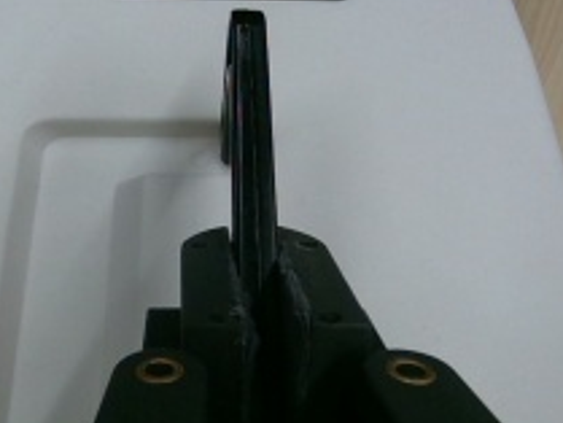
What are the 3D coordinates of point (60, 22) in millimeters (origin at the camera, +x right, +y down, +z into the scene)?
(-62, -53, 160)

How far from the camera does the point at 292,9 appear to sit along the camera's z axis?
0.171 m

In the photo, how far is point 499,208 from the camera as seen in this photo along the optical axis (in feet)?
0.485

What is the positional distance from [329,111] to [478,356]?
0.235 ft

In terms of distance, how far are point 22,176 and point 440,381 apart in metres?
0.112

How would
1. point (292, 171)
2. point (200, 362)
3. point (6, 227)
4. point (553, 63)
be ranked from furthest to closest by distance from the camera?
point (553, 63) > point (292, 171) > point (6, 227) > point (200, 362)

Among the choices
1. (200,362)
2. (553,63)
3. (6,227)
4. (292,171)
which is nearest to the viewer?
(200,362)

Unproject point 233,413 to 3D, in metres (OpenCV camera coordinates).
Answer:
(-0.007, 0.027, 0.077)

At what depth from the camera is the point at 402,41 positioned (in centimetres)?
17.3

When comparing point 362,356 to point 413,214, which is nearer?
point 362,356

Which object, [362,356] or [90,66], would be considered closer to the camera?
[362,356]

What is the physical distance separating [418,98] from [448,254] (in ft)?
0.161

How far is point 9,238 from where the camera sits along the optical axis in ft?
0.422

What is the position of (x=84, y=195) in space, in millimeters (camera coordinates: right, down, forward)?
(-51, -4, 147)

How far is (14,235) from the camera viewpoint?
13.1cm

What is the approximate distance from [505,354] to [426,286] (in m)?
0.021

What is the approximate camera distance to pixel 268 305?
0.095 meters

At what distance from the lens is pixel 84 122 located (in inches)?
5.92

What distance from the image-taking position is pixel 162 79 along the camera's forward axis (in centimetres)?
16.0

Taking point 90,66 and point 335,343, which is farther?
point 90,66

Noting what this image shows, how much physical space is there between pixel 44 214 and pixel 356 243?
0.078 m

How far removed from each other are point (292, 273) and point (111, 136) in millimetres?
86

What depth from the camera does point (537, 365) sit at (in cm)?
12.7
